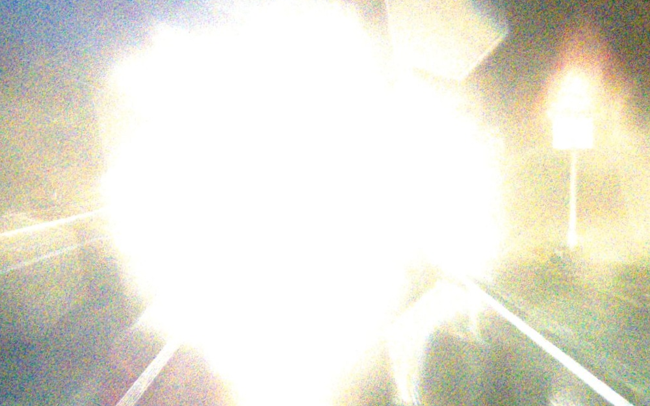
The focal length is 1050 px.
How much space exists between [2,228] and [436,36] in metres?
25.8

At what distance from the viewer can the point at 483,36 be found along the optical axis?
110 feet

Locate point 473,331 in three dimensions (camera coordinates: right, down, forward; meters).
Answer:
(2.82, 2.33, 19.86)

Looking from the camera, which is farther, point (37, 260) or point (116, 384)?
point (37, 260)

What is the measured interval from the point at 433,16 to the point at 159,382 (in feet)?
135

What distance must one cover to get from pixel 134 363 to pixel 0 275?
859cm

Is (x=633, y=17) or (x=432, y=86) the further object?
(x=432, y=86)

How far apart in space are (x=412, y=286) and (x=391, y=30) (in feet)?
41.7

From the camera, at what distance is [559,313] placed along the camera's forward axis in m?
11.5

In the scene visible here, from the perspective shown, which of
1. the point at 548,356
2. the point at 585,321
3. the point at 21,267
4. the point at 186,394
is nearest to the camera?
the point at 186,394

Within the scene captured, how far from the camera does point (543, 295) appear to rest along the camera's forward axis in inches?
515

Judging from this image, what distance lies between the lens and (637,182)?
16562 mm

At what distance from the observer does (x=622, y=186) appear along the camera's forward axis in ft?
55.6

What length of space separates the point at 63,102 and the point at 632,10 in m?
41.6

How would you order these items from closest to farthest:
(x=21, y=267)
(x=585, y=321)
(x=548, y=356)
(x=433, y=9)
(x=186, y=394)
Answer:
(x=186, y=394), (x=548, y=356), (x=585, y=321), (x=21, y=267), (x=433, y=9)

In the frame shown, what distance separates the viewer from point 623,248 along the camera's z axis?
16551mm

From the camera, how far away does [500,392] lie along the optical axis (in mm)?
7575

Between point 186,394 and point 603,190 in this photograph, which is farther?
point 603,190

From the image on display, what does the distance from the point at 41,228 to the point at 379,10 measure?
2639 centimetres

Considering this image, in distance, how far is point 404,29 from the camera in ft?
162

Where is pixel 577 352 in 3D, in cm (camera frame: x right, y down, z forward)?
(221, 125, 911)

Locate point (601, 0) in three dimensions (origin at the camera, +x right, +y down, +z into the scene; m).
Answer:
(5.15, -3.58, 19.18)

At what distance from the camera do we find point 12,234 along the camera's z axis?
82.4ft
